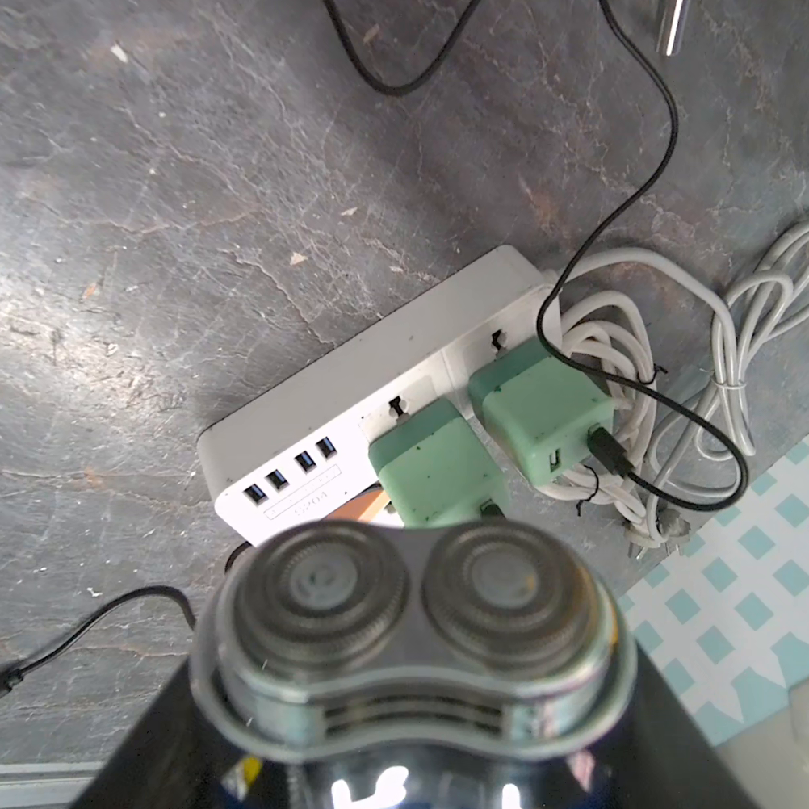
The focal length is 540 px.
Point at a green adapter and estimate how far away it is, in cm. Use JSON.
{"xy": [537, 400], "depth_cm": 21.2}
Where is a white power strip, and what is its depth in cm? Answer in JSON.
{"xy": [284, 458], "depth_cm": 20.3}
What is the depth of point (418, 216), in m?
0.21
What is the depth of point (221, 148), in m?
0.16
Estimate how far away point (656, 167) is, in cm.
26.0
